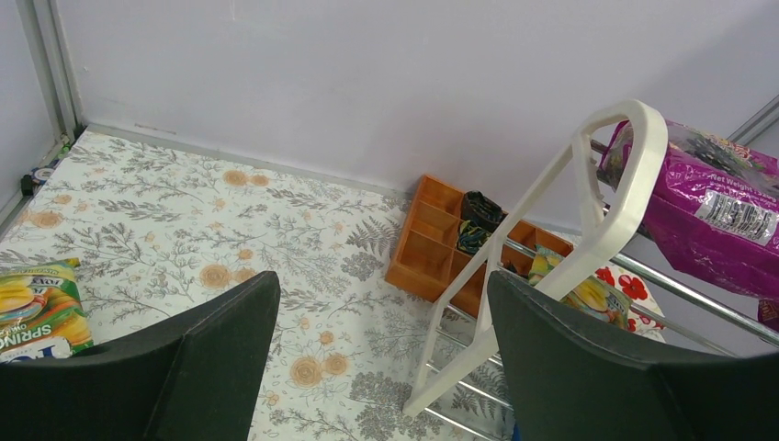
<question>How far do I need to slide sideways to line up with the bag located at x=44, y=328?</question>
<answer>14.0 inches to the left</answer>
<question>How far should I advance the hand so its fingertips are level with the bag located at x=44, y=328?</question>
<answer>3.7 inches</answer>
